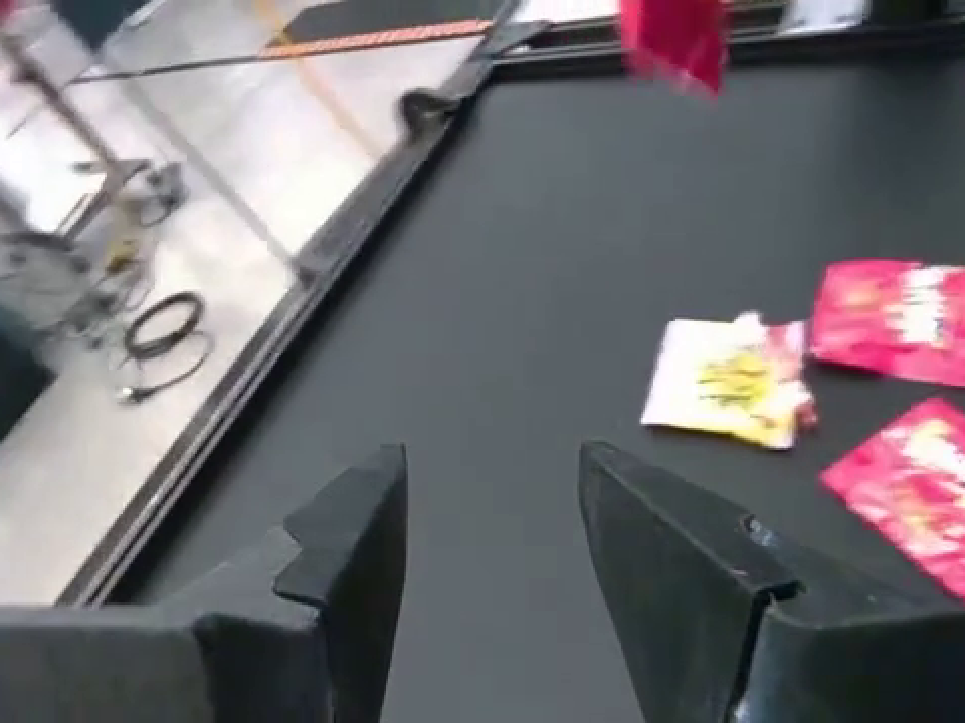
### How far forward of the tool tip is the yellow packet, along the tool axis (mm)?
255 mm

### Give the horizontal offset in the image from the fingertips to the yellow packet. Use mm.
160 mm right

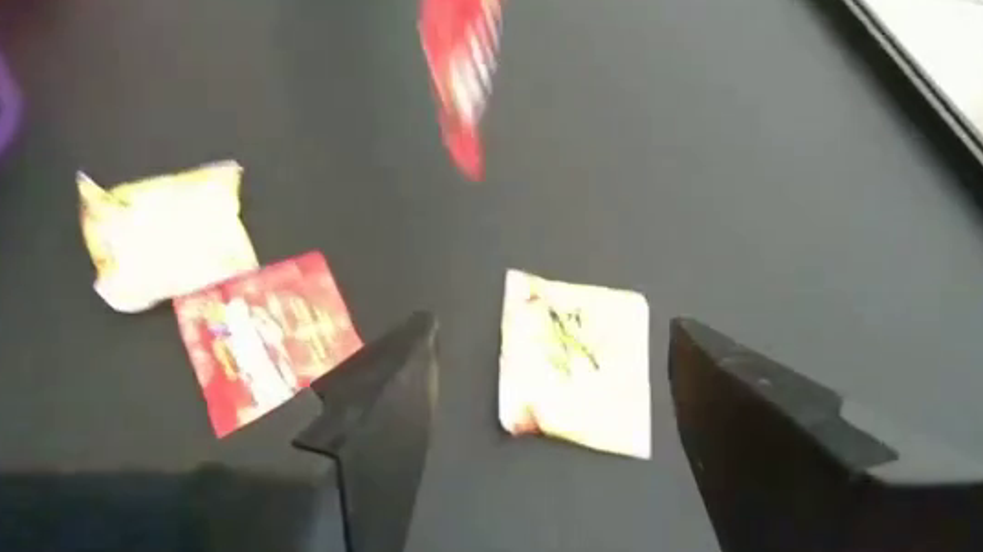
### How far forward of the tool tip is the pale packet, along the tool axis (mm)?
157 mm

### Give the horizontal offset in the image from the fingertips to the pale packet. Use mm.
23 mm right

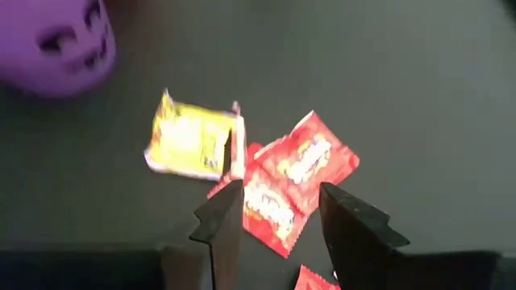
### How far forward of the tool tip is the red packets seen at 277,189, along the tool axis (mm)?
111 mm

